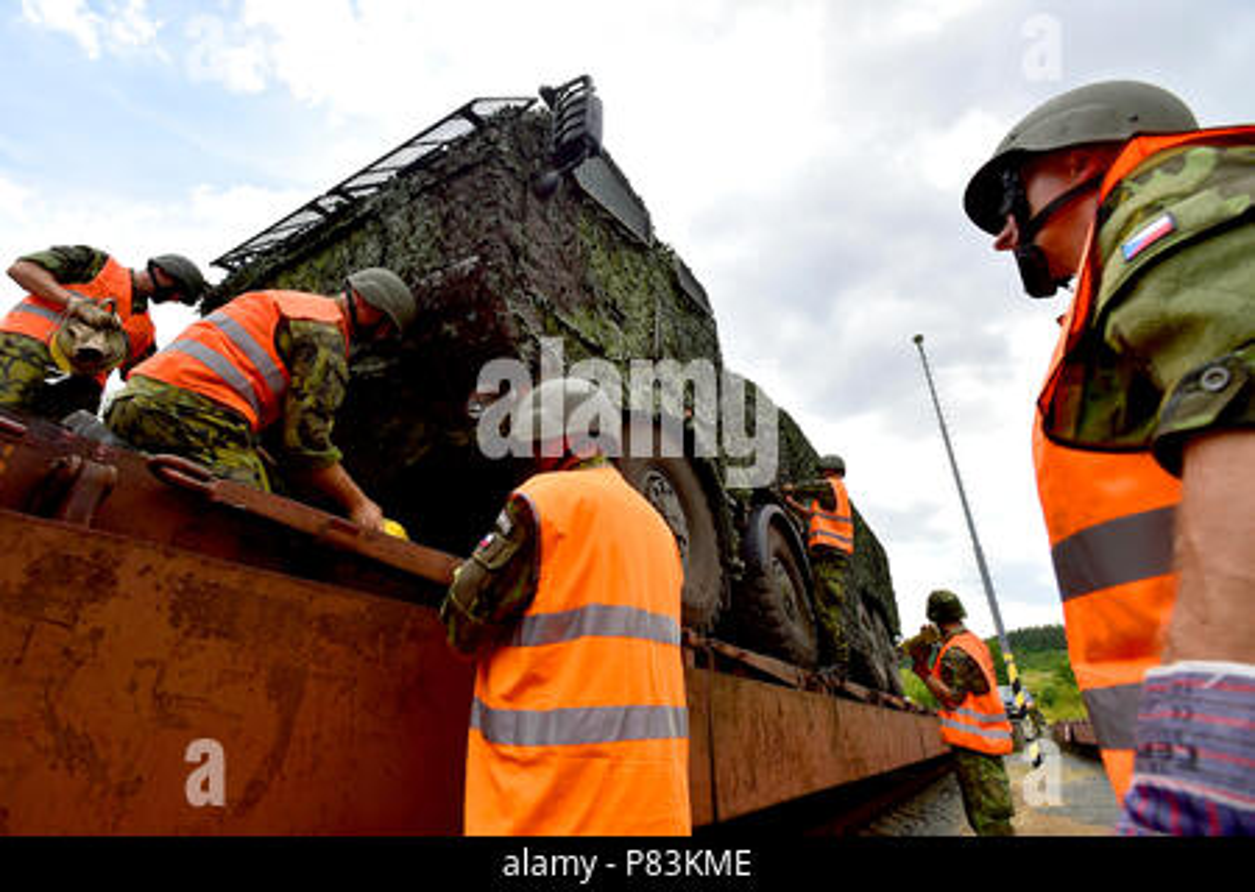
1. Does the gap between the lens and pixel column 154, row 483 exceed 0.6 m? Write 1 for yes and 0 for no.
1
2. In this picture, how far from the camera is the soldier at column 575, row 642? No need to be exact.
Around 1.8 m.
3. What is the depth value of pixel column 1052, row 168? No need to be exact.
It's about 1.7 m away.
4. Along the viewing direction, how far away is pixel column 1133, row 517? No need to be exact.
Around 1.3 m.
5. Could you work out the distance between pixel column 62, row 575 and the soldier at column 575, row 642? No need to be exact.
My estimate is 1.0 m.
